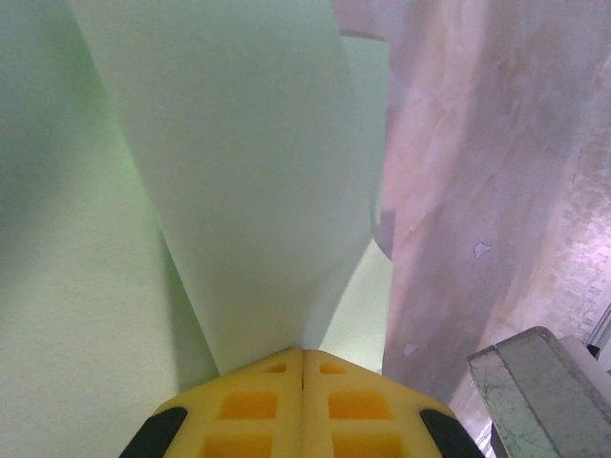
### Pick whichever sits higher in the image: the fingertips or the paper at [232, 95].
the paper at [232, 95]

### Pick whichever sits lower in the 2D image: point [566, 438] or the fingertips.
point [566, 438]

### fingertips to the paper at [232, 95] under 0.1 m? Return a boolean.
true

